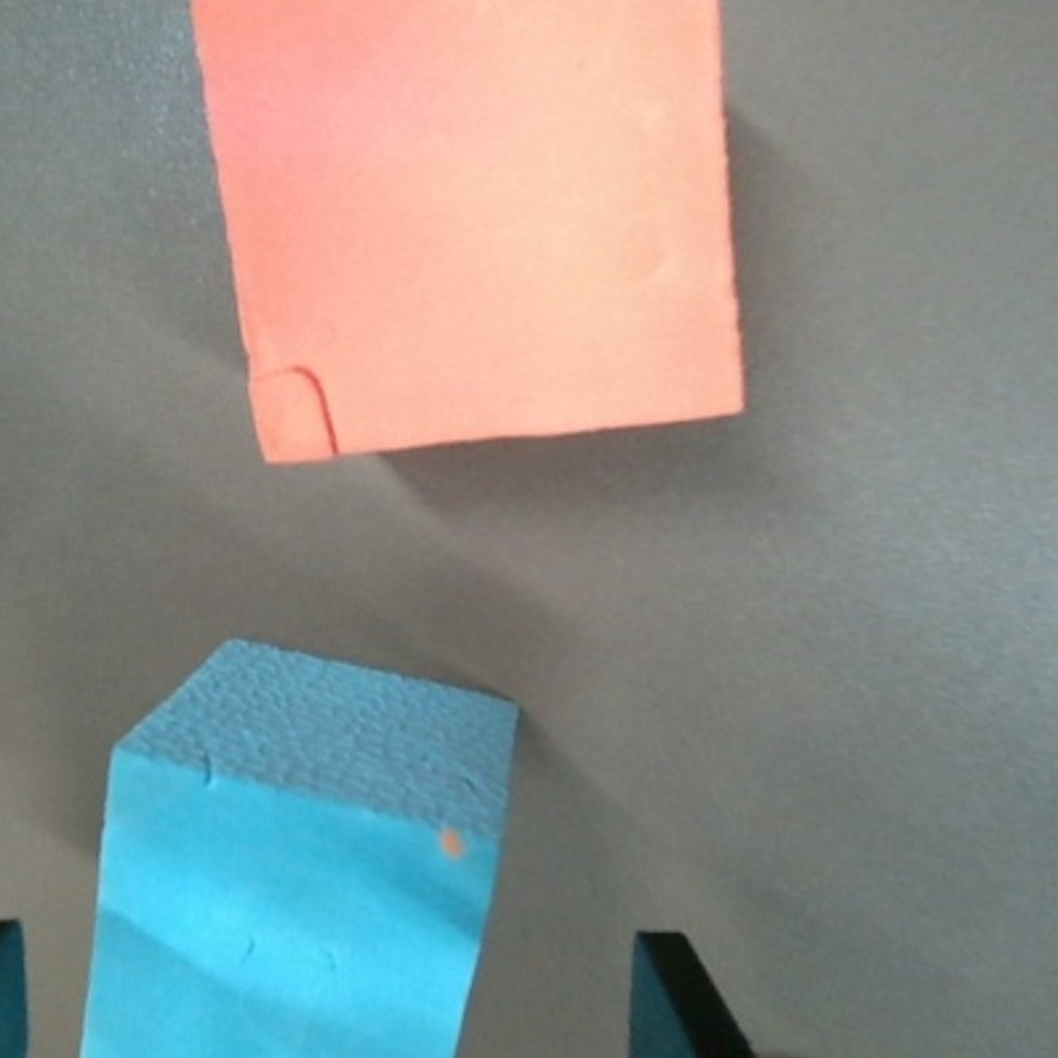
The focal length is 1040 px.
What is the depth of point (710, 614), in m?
0.193
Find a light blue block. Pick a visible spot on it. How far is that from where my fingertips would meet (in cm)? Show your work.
Where the fingertips would meet: at (329, 983), depth ~ 16.4 cm
Light blue block: at (291, 944), depth ~ 15.2 cm
Ahead = object depth - fingertip depth = 15.2 - 16.4 = -1.2 cm
Right of the fingertips ~ -0.5 cm
Down from the fingertips ~ -1.0 cm
Distance = sqrt(ahead**2 + right**2 + down**2) = sqrt((-1.2)**2 + (-0.5)**2 + (-1.0)**2) = 1.6 cm
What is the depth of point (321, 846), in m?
0.148
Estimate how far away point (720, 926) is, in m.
0.207
